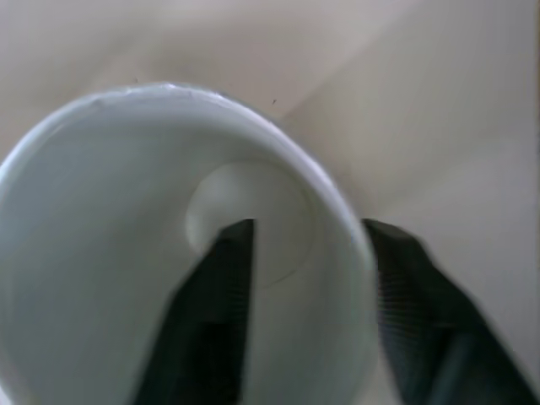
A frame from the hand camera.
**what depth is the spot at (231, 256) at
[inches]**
3.0 in

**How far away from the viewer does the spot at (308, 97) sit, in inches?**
5.9 in

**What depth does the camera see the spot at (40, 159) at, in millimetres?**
68 mm

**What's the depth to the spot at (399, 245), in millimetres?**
76 mm

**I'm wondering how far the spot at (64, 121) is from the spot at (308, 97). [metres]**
0.107 m

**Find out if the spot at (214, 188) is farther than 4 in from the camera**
Yes

